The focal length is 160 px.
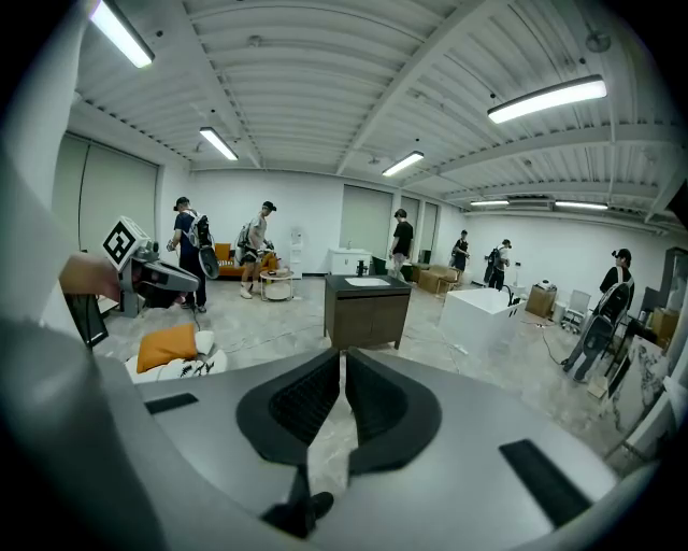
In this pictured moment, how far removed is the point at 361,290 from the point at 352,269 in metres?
2.714

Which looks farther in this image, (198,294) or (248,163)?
(248,163)

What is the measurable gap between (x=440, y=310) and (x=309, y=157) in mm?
4269

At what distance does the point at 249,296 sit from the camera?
2690 mm

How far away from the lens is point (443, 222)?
4948mm

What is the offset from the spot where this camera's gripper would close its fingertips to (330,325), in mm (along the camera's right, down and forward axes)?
(-130, 441, 1425)

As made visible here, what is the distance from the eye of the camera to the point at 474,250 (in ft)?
15.512

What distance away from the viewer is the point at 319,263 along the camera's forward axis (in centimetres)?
430.7

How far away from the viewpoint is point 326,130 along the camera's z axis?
218.1 cm

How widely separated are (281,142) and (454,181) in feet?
12.545

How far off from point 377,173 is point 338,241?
6.990 ft

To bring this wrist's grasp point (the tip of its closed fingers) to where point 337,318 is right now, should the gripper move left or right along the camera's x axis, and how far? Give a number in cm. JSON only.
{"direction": "left", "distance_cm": 6.1}

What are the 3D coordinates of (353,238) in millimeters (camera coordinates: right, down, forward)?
(231, -1000, 4487)

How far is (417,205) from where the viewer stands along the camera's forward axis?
15.742 feet

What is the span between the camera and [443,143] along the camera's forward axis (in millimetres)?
2029

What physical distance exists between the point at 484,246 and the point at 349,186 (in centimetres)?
466.6

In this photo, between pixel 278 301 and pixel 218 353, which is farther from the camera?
pixel 278 301

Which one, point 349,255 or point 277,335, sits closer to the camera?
point 277,335

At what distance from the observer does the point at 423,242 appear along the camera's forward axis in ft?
16.883

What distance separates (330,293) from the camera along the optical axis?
148.1cm

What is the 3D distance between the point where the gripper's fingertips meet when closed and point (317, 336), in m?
1.924

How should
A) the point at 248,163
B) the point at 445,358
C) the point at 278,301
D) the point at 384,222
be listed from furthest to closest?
the point at 384,222 > the point at 248,163 > the point at 278,301 > the point at 445,358

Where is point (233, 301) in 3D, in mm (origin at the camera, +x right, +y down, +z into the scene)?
(-1905, 474, 2478)

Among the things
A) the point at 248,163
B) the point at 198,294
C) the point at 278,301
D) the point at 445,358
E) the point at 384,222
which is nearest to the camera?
the point at 445,358

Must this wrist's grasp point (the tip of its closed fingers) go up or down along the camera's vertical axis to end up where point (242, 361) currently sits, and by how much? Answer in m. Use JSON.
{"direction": "down", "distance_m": 0.779}

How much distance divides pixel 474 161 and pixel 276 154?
12.876ft

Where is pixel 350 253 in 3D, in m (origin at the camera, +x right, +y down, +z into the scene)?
(0.151, -0.511, 3.982)
